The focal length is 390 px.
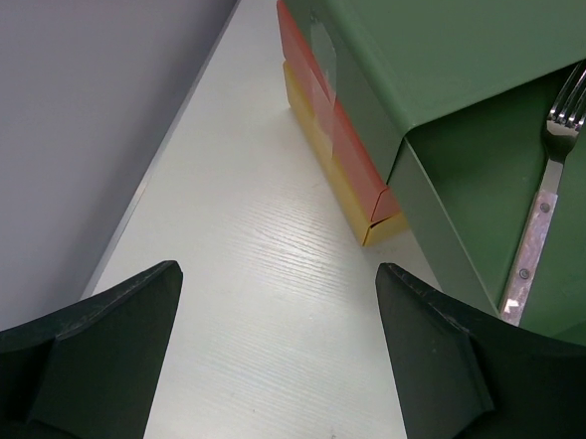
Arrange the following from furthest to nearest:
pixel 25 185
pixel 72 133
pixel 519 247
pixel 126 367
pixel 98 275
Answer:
pixel 98 275, pixel 72 133, pixel 25 185, pixel 519 247, pixel 126 367

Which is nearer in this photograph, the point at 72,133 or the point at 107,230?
the point at 72,133

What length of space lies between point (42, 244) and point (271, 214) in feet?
0.759

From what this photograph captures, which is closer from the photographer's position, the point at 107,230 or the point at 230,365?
the point at 230,365

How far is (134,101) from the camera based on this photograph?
45.3 cm

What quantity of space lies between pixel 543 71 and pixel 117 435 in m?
0.247

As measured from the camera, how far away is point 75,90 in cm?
36.7

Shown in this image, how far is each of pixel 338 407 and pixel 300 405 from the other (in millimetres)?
35

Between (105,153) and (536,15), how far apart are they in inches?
16.10

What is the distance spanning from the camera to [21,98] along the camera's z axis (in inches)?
12.49

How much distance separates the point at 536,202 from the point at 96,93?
1.319ft

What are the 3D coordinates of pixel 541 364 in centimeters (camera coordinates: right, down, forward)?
(3.4, 2.0, 5.1)

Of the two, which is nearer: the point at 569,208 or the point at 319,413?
the point at 569,208

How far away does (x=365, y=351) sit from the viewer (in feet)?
1.210

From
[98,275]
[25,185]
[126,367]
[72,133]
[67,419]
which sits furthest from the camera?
[98,275]

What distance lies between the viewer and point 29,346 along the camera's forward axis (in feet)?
0.225

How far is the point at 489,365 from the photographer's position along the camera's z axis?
0.213 feet

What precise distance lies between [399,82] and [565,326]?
0.581ft

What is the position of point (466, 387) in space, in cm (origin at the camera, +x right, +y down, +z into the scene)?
(3.3, 3.2, 7.4)

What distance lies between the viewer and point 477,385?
0.069 meters

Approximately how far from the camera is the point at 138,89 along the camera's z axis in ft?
1.493

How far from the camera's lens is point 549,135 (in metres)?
0.263

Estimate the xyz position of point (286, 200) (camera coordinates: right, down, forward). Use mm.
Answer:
(-8, -21, 433)
